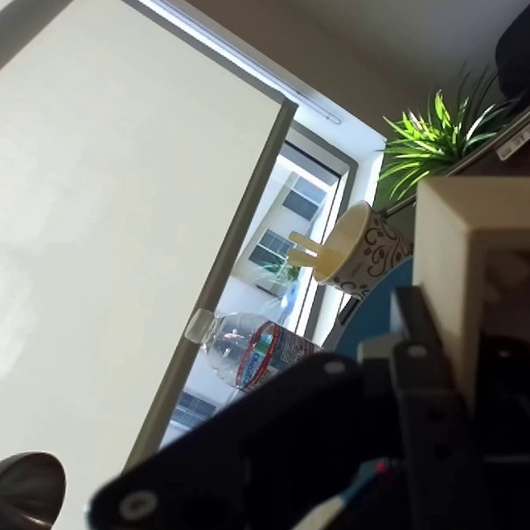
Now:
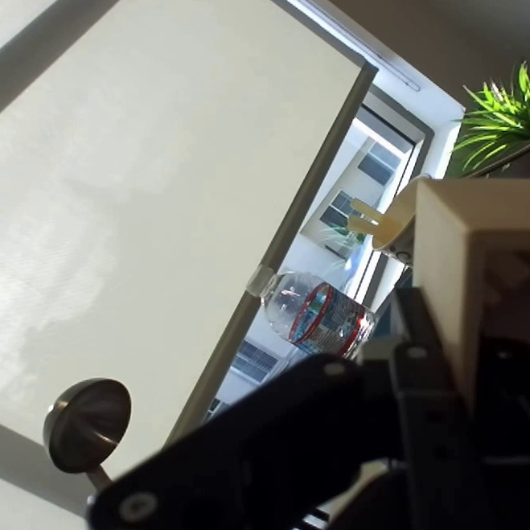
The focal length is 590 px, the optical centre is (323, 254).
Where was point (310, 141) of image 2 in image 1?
[236, 179]
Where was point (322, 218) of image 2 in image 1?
[251, 257]
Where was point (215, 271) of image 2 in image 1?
[147, 320]
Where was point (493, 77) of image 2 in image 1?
[410, 107]
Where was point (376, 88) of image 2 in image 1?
[298, 123]
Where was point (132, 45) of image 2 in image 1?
[41, 92]
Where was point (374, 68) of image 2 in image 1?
[294, 104]
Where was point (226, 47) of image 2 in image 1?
[142, 89]
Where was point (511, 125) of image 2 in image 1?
[432, 151]
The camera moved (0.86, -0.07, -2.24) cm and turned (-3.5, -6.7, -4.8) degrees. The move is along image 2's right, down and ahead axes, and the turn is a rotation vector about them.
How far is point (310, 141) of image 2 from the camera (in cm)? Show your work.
Same point in image 1: (236, 179)
Lens distortion: small
Corrected for the turn = (236, 179) rotated by (3.5, 6.7, 4.8) degrees = (313, 139)
Parallax in x = 313 - 310 = 3 px, too small to triangulate
Depth ≈ 156.8 cm
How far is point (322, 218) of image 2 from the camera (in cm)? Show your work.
Same point in image 1: (251, 257)
Lens distortion: small
Corrected for the turn = (251, 257) rotated by (3.5, 6.7, 4.8) degrees = (322, 218)
Parallax in x = 322 - 322 = 0 px, too small to triangulate
Depth ≈ 194.8 cm
